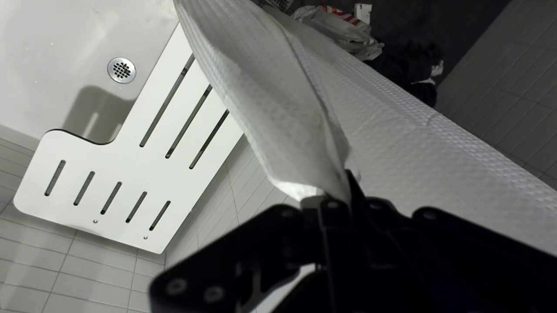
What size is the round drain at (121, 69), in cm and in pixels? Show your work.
Physical size ~ 10.9 cm
Edge pixels: (121, 57), (121, 83)
Size in pixels = 83 - 57 = 26 px
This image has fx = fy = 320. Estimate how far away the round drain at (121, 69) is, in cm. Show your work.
Distance from the camera = focal length * physical size / size in pixels = 320 * 10.9 / 26 = 134.2 cm
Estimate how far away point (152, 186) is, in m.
1.126
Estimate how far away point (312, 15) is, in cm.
137.2
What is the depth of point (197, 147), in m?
1.097
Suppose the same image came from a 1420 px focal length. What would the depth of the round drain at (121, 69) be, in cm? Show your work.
Distance from the camera = focal length * physical size / size in pixels = 1420 * 10.9 / 26 = 595.3 cm
